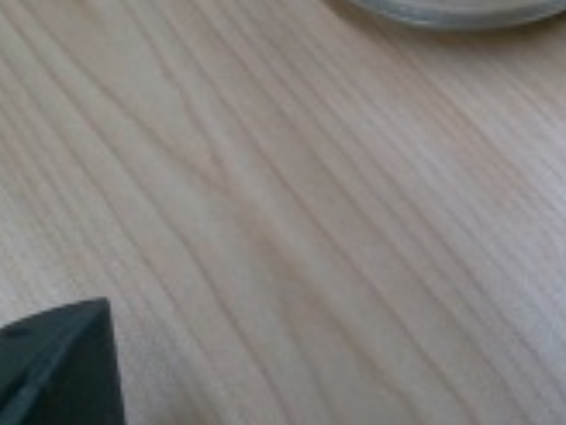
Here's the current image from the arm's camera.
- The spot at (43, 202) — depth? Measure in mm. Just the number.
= 150
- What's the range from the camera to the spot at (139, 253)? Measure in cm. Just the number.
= 14.1
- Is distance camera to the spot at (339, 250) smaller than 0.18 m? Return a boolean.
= True
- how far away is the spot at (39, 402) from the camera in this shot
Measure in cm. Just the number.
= 7.6
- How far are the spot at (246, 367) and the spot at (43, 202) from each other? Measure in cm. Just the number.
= 5.2
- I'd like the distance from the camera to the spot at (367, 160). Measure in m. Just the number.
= 0.145
